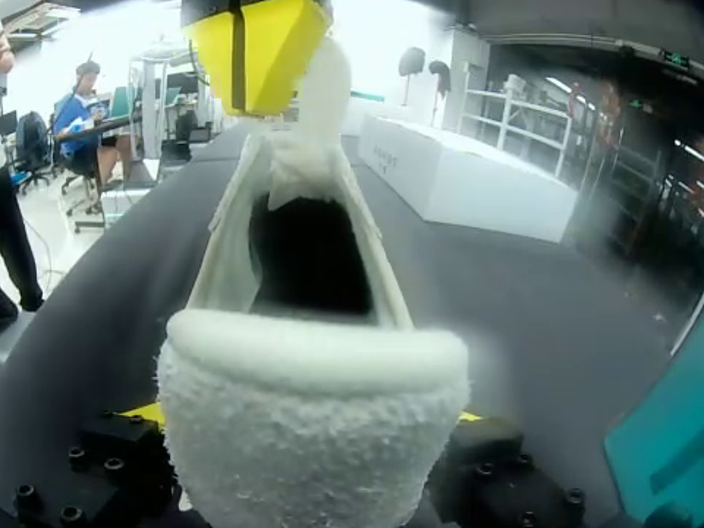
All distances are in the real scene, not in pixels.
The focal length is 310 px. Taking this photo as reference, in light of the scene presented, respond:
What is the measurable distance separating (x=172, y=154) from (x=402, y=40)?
3657 millimetres

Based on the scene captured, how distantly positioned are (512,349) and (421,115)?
15.736 feet

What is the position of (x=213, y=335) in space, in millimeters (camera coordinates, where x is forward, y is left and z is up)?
(49, 24, -12)

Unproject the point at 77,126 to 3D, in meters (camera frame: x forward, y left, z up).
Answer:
(1.245, 1.692, 0.949)

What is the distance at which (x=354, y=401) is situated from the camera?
48 millimetres

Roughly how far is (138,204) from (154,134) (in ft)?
6.267

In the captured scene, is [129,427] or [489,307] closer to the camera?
[129,427]

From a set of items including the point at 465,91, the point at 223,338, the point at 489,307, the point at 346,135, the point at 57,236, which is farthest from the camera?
the point at 465,91

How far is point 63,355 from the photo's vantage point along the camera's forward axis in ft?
0.395

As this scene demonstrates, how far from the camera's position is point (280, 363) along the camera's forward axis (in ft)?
0.155

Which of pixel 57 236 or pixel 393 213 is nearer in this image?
pixel 393 213

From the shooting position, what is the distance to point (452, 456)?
0.070m

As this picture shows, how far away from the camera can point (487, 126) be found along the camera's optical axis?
4.129 metres

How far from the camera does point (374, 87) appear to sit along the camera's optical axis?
392.4 cm

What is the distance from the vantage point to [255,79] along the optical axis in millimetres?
75

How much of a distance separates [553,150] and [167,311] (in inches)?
160.44

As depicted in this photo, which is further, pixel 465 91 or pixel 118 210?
pixel 465 91

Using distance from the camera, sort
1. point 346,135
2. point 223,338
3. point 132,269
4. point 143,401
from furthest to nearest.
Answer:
point 346,135 > point 132,269 > point 143,401 > point 223,338

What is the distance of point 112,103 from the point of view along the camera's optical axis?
1.519 metres

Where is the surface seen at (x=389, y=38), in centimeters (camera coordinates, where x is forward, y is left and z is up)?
(360.2, -67.0, 324.8)

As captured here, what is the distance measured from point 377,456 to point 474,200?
391 millimetres

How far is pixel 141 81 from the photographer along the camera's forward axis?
1429 millimetres

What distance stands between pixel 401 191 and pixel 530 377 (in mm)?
333
